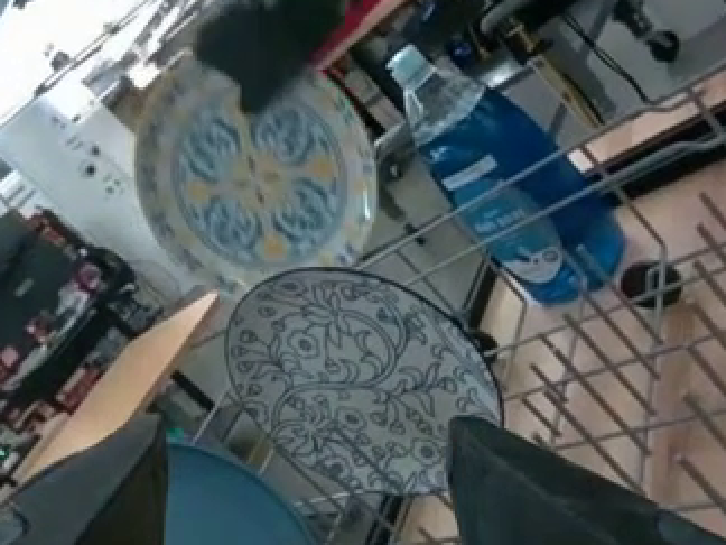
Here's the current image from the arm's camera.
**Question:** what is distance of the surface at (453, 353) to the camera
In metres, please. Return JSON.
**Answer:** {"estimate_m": 0.499}

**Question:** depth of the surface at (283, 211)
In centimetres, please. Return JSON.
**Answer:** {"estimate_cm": 51.5}

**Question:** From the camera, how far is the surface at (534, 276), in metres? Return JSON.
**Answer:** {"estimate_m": 0.722}

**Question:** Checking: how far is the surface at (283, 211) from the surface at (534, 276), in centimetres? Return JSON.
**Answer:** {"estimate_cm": 30.3}

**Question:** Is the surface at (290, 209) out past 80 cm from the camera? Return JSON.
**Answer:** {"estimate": false}

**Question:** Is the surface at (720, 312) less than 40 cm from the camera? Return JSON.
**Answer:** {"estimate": false}

